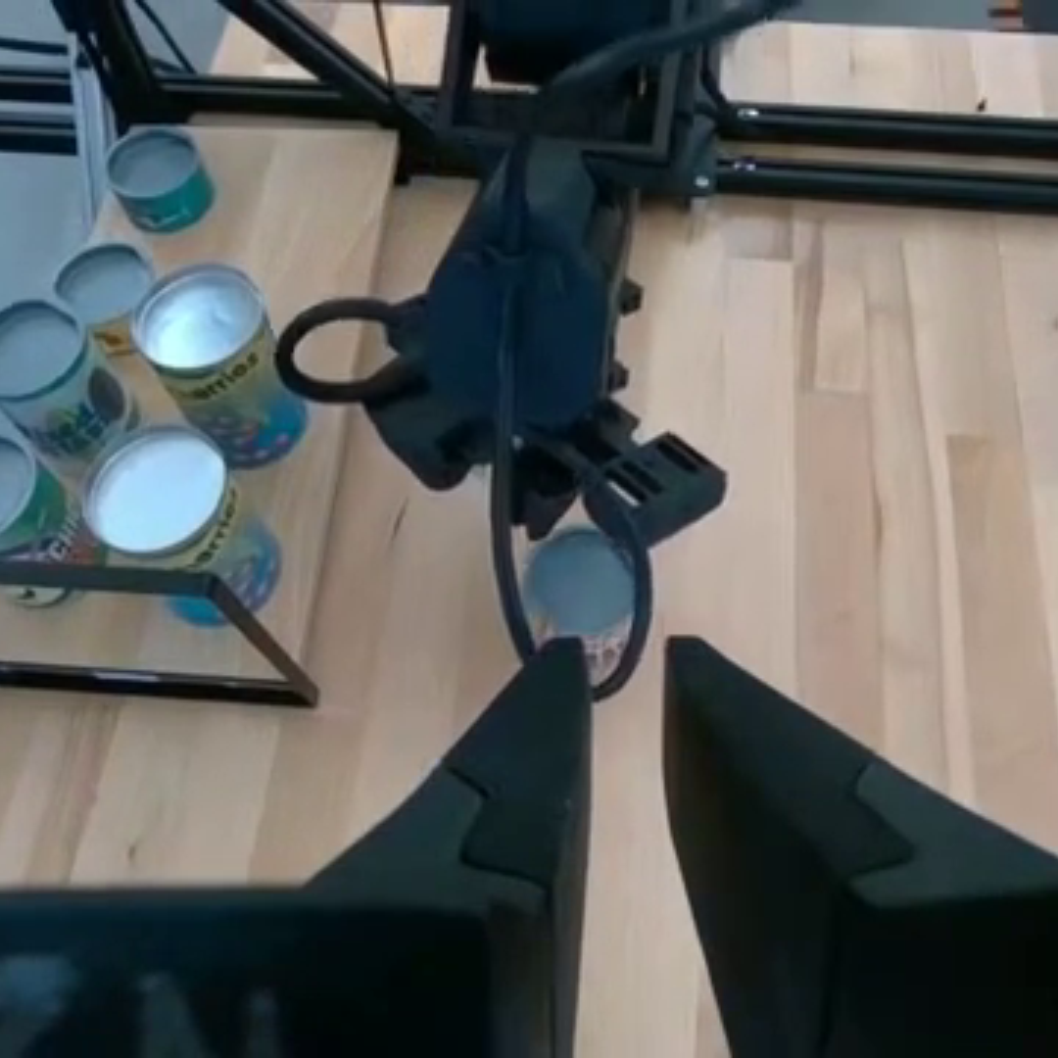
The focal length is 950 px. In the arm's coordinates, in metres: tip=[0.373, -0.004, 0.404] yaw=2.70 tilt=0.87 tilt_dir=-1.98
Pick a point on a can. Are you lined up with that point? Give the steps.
Can: at (207, 336)
Spot straight below the gripper: (579, 965)
Error right in the image ≈ -0.183 m
Error up in the image ≈ 0.280 m
Image right, in the arm's axes = (cos(yaw), sin(yaw)) = (cos(2.70), sin(2.70)) = (-0.904, 0.427)
Image up, in the arm's axes = (-sin(yaw), cos(yaw)) = (-0.427, -0.904)
Move = error right × image right + error up × image up = -0.183 × (-0.904, 0.427) + 0.280 × (-0.427, -0.904) = (0.046, -0.331) m
Goal = tip + move = (0.373, -0.004) + (0.046, -0.331) = (0.419, -0.335) m
Distance to move = √(0.046² + (-0.331)²) = 0.334 m
Lined up (within 0.02 m)? 0.334 ≥ 0.02, so no
